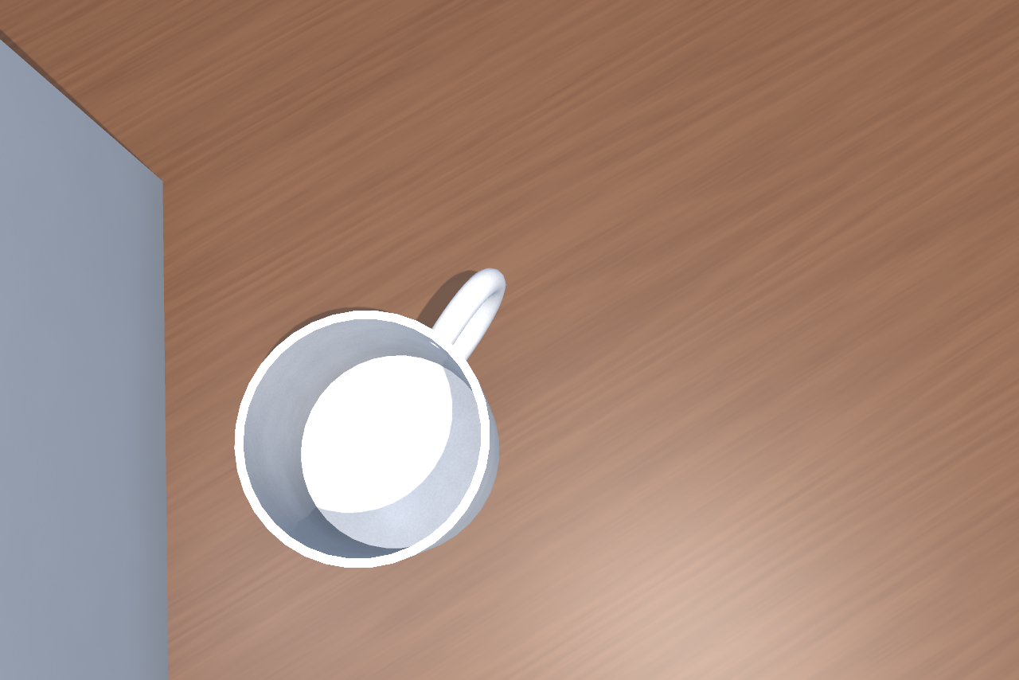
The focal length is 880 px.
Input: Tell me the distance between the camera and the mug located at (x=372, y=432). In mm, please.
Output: 376 mm
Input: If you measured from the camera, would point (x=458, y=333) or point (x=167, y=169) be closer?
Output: point (x=458, y=333)
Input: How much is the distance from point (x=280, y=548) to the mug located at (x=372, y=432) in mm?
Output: 62 mm
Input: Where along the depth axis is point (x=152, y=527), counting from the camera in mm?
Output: 361 mm
